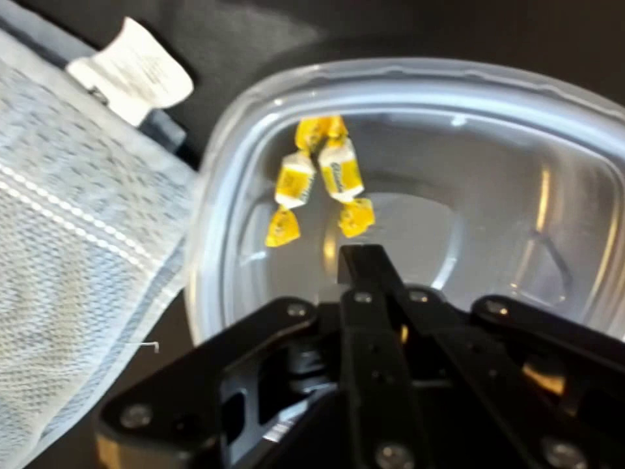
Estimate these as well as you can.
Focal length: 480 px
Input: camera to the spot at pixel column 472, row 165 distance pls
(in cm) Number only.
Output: 21.6
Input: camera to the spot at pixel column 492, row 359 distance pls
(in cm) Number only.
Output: 9.7
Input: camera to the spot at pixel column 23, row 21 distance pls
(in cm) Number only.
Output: 18.3
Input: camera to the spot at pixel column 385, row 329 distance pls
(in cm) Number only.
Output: 10.8
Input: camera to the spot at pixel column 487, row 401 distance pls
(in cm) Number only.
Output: 8.5
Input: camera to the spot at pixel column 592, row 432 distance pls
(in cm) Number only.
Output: 7.7
